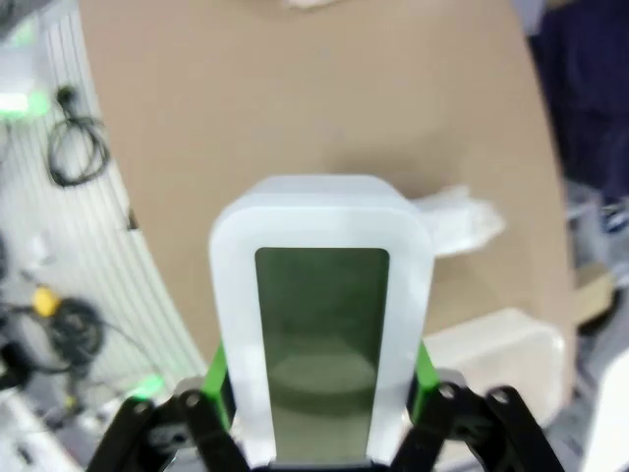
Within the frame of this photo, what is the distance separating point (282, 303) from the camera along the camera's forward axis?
0.328 ft

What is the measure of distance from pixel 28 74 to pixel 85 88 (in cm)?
15.2

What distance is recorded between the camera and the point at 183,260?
47.6cm

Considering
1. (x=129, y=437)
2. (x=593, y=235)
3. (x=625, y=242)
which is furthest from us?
(x=625, y=242)

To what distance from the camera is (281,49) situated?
1.307ft

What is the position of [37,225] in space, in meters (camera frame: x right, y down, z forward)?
(-0.596, -0.040, 0.607)

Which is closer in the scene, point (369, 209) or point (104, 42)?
point (369, 209)

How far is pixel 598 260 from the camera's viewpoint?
1.259 meters

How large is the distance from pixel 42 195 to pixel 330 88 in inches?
24.32

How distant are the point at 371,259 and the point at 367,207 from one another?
0.014 m

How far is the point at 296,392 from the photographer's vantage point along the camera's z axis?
0.113 metres

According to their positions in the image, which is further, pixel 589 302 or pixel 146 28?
pixel 589 302

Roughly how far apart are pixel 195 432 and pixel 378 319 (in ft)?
0.200

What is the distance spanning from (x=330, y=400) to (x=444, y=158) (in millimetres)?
390

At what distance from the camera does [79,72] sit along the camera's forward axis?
0.520 metres

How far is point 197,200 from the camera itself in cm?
45.3

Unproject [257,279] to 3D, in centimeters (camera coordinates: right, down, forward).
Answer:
(-1.6, 1.0, 9.7)

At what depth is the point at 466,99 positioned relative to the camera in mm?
408

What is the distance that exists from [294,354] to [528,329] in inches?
15.61

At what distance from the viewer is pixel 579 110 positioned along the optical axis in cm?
41.3

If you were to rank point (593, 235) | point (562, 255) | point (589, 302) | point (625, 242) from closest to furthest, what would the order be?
point (562, 255) → point (589, 302) → point (593, 235) → point (625, 242)

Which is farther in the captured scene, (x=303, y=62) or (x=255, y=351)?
(x=303, y=62)

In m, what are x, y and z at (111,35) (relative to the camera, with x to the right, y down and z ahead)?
(-0.290, -0.297, 0.390)
